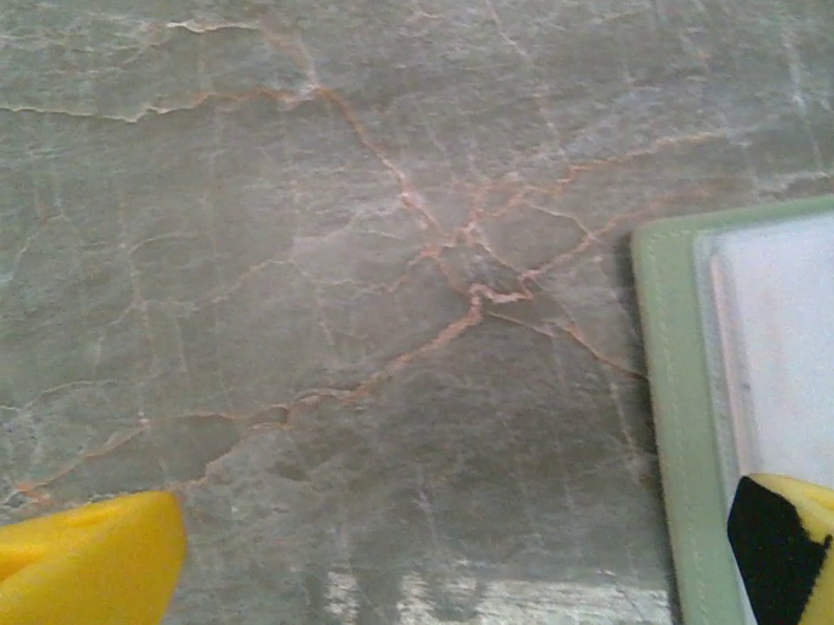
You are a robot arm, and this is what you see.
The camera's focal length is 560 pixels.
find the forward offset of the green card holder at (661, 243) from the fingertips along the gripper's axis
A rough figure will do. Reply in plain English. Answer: Estimated 5 cm.
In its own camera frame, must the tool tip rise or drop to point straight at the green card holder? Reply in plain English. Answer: Move up in the image.
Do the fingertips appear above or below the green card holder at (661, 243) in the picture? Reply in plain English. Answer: The fingertips appear below the green card holder at (661, 243) in the picture.
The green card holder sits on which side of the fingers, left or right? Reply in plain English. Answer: For the green card holder, it's right.
